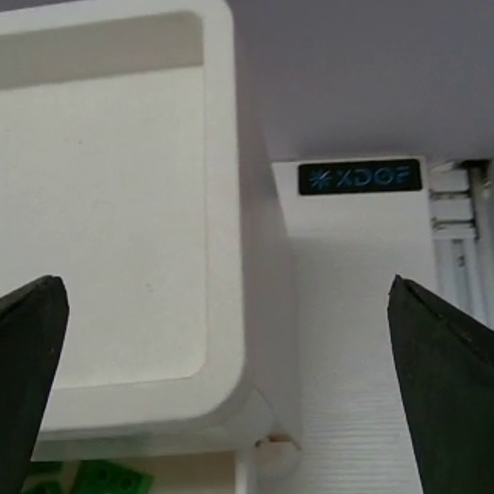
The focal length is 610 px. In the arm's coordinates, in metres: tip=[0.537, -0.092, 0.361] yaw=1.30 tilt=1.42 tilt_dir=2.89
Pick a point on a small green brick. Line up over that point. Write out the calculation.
Small green brick: pixel (108, 493)
Spot straight below the gripper: (309, 479)
Gap right in the picture ≈ -0.114 m
Gap up in the picture ≈ -0.019 m
Picture right, in the arm's axes = (cos(yaw), sin(yaw)) = (cos(1.30), sin(1.30)) = (0.267, 0.964)
Picture up, in the arm's axes = (-sin(yaw), cos(yaw)) = (-0.964, 0.267)
Move = gap right × picture right + gap up × picture up = -0.114 × (0.267, 0.964) + (-0.019) × (-0.964, 0.267) = (-0.012, -0.115) m
Target = tip + move = (0.537, -0.092) + (-0.012, -0.115) = (0.525, -0.207) m
Distance to move = √((-0.012)² + (-0.115)²) = 0.116 m
Lined up before the move (within 0.02 m)? 0.116 ≥ 0.02, so no
